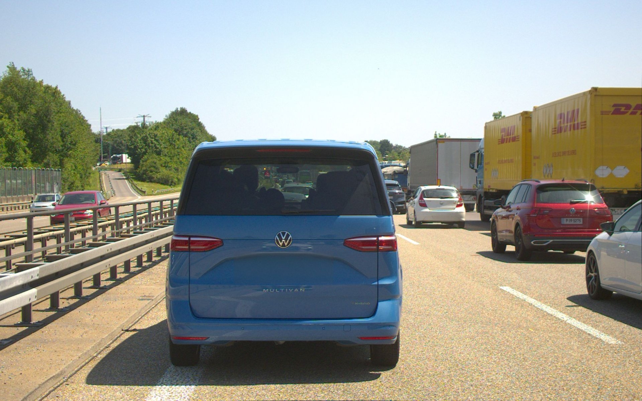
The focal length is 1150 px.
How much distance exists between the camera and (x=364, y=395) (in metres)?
8.26

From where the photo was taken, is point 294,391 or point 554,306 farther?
point 554,306

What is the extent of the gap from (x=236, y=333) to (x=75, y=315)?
14.0 ft

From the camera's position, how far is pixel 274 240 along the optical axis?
8.67m

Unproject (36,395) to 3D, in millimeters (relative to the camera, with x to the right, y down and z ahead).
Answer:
(-1950, 1362, 7900)

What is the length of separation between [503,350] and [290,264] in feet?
9.06

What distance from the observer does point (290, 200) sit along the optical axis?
920 cm

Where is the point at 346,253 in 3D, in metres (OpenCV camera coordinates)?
(0.21, 0.44, 8.77)

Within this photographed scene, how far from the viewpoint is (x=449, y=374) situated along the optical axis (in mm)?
9227

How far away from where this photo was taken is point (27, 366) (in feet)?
29.5

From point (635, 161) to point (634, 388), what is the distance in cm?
2198

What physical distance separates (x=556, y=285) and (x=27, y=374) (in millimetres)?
10504

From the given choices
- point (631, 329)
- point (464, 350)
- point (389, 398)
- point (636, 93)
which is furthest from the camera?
point (636, 93)

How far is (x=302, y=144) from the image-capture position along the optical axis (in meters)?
9.17

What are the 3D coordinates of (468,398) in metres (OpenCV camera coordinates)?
(1.06, 1.42, 8.12)

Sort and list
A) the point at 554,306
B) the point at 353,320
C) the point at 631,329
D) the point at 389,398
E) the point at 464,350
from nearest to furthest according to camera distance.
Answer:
the point at 389,398, the point at 353,320, the point at 464,350, the point at 631,329, the point at 554,306

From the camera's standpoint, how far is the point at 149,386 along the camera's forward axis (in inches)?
339

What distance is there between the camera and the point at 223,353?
9.48 meters

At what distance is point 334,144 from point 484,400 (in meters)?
2.44

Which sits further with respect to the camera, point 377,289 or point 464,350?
point 464,350

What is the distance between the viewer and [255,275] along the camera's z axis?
8.51 meters

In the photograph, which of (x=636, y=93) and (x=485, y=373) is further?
(x=636, y=93)

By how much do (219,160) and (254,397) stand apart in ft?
6.03
